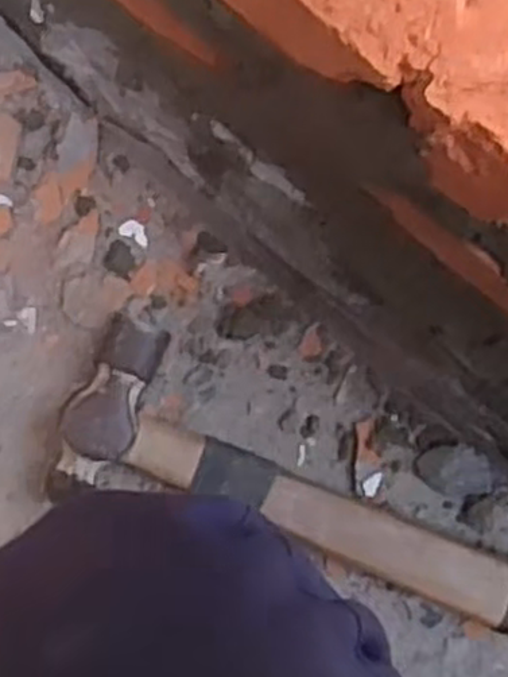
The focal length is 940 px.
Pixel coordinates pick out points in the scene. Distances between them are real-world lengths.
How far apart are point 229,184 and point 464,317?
0.13 meters

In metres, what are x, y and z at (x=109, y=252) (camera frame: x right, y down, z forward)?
(-0.084, -0.050, 0.542)

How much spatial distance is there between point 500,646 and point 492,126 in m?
0.38

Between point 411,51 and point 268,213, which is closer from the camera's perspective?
point 411,51

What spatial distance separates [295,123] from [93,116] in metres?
0.15

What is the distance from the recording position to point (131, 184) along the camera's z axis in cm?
54.2

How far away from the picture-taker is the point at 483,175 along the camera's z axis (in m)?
0.34

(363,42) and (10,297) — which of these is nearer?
(363,42)

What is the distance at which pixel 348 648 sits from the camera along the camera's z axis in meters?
0.23

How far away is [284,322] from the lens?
56.5 cm

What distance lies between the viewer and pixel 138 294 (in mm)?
542

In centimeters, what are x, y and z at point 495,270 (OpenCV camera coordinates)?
(10.1, -2.9, 40.5)

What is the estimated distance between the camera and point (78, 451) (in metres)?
0.51

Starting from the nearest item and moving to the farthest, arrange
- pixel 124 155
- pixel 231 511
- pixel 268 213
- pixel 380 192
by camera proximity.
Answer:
pixel 231 511
pixel 380 192
pixel 268 213
pixel 124 155

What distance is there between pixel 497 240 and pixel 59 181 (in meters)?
0.26

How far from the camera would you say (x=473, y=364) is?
18.97 inches

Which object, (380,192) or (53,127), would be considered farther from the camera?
(53,127)

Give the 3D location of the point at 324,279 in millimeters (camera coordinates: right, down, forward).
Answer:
(37, -32, 503)

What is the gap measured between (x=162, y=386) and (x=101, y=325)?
0.05m

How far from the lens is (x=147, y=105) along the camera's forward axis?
465mm

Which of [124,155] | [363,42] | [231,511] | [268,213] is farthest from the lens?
[124,155]

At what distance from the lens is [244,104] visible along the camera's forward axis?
421mm

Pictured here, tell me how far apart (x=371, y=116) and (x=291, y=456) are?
258 millimetres
